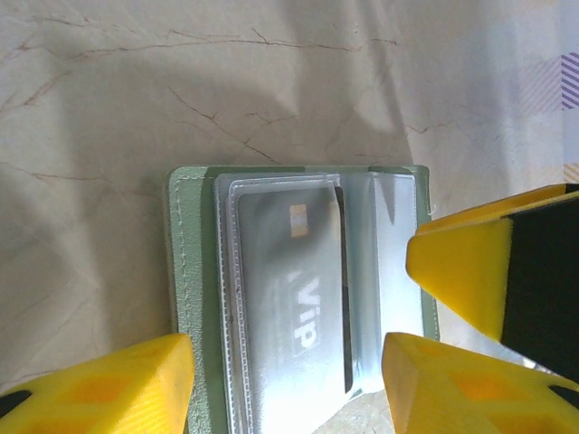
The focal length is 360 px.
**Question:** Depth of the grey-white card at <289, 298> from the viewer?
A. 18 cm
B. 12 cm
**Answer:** B

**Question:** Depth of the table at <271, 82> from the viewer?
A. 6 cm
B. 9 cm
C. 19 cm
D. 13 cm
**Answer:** D

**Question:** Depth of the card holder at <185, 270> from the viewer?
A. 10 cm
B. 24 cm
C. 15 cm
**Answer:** A

